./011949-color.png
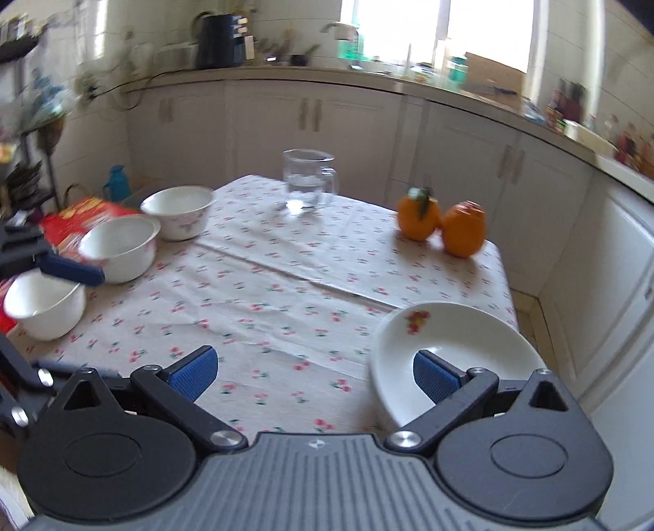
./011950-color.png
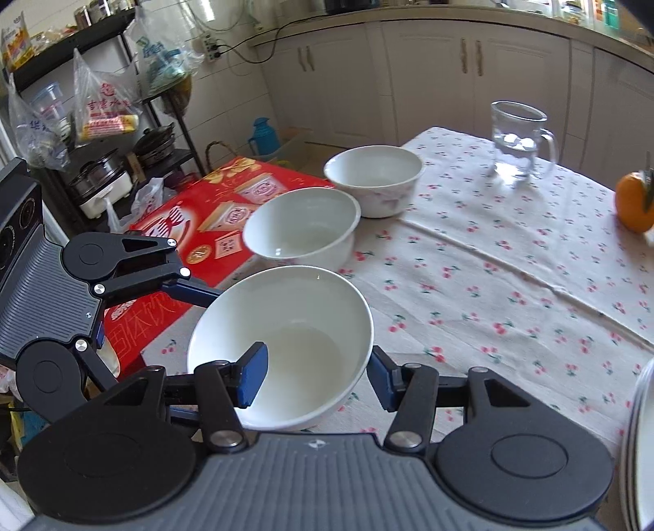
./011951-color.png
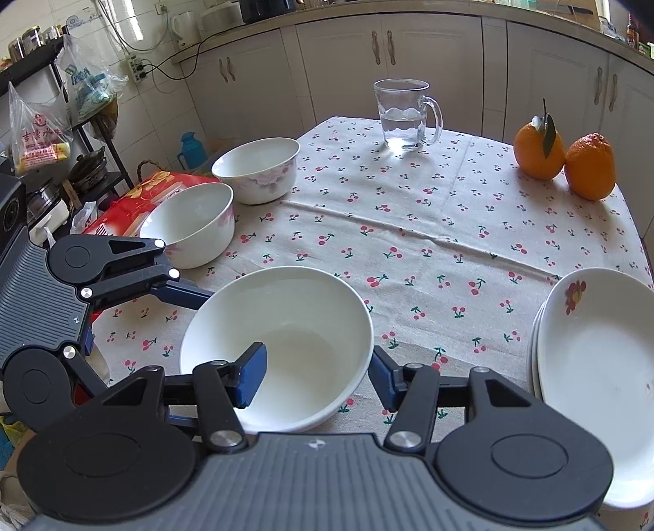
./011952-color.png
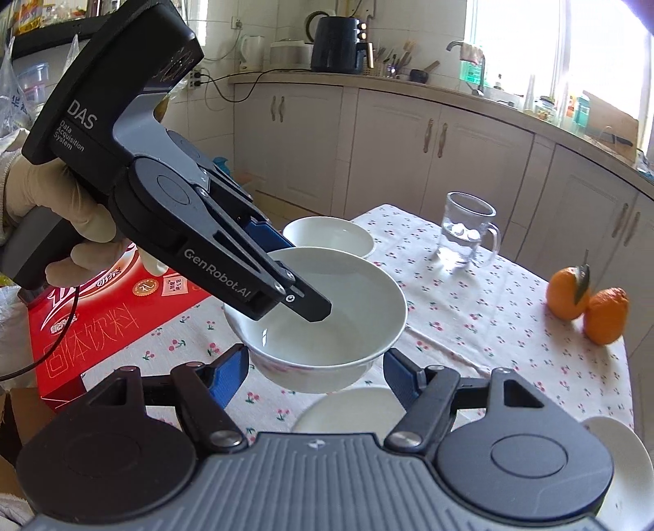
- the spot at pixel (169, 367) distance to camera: 0.254 meters
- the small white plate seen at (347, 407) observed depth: 0.217 meters
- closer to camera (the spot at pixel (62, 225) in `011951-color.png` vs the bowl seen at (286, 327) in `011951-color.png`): the bowl seen at (286, 327) in `011951-color.png`
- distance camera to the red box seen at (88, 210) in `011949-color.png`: 0.520 meters
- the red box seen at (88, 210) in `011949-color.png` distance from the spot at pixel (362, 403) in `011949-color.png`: 0.664 meters
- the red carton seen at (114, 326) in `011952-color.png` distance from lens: 0.310 meters
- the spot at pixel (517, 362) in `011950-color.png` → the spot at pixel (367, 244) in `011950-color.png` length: 0.184 meters
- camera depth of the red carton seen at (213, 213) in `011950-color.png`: 0.476 meters
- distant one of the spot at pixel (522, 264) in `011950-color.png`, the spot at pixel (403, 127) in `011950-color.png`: the spot at pixel (403, 127) in `011950-color.png`
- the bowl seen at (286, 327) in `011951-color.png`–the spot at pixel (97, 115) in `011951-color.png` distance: 1.278 meters
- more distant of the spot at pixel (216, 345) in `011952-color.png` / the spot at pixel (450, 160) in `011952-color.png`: the spot at pixel (450, 160) in `011952-color.png`
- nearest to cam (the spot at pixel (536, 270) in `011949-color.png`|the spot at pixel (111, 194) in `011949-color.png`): the spot at pixel (536, 270) in `011949-color.png`
